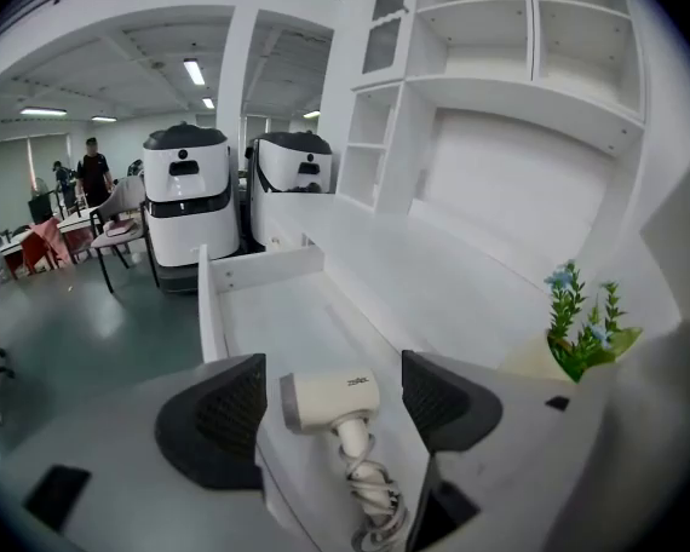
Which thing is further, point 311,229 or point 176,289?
point 176,289

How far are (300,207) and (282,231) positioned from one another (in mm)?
108

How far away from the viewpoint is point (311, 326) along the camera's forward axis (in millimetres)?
361

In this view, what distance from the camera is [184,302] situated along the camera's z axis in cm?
94.5

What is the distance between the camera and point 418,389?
0.239 feet

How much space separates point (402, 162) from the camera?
2.061ft

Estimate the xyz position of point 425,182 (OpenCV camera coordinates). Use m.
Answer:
(0.393, -0.447, 0.784)

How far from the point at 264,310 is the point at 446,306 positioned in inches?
14.11

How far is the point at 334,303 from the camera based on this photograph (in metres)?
0.431

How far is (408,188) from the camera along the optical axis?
2.399ft

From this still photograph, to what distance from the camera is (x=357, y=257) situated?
1.245 ft

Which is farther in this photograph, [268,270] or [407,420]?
[268,270]

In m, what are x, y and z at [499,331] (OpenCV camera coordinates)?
(0.294, 0.107, 0.288)

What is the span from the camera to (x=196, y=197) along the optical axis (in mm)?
812

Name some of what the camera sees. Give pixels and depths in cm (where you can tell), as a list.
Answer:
- open drawer (207, 323): 19.5 cm
- white hair dryer (332, 396)

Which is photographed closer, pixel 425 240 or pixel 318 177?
pixel 425 240

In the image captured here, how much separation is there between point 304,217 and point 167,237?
985 millimetres

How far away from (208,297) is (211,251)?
3.470 ft
